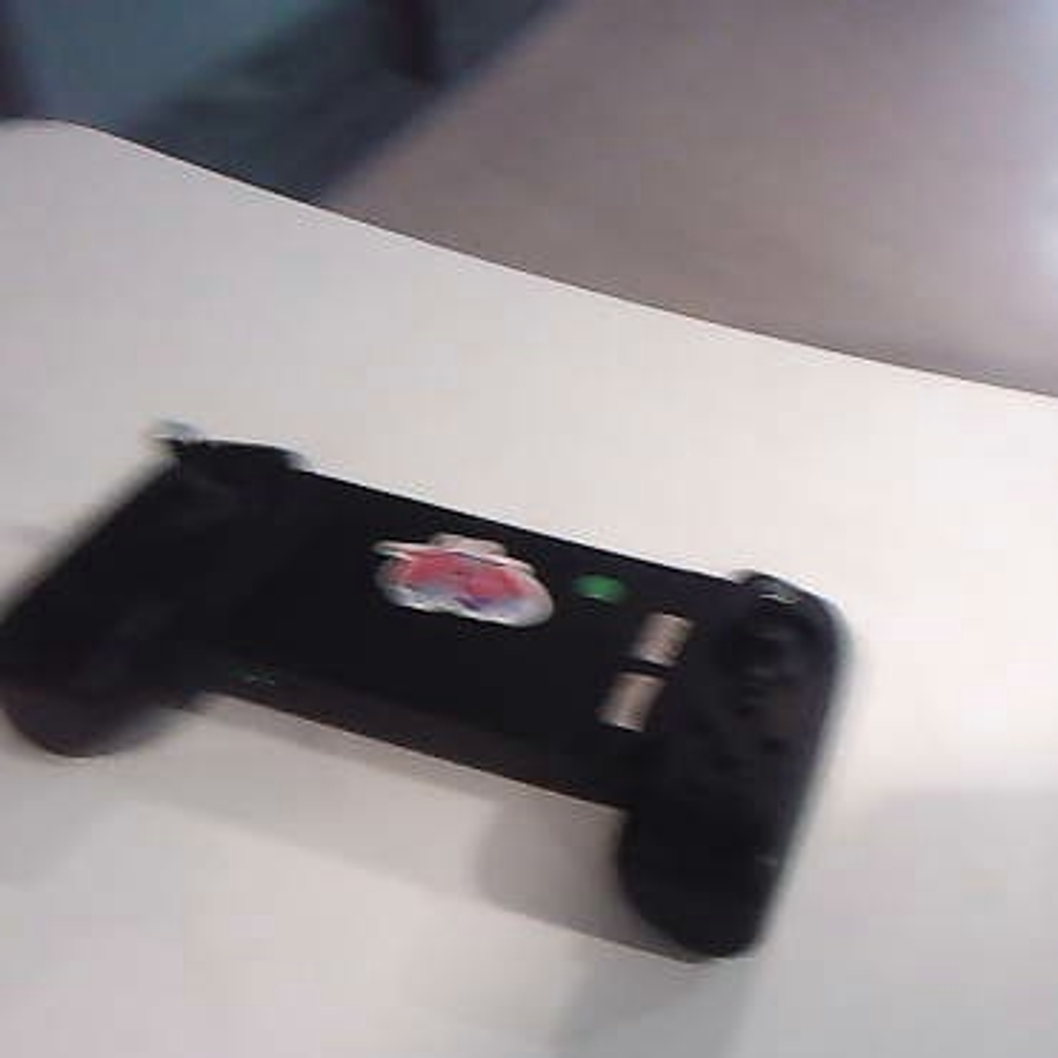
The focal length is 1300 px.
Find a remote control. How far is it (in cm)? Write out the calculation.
Pixel: (664, 693)
Edge pixels: (61, 554), (809, 787)
Span in the image = √((809 - 61)² + (787 - 554)²) = 783 px
Real span ≈ 21.3 cm
Depth = focal length × real span / span in the image = 1300 × 21.3 / 783 = 35.4 cm
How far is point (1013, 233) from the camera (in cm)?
220.3
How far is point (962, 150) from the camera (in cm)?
242.4
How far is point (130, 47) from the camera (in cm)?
163.4
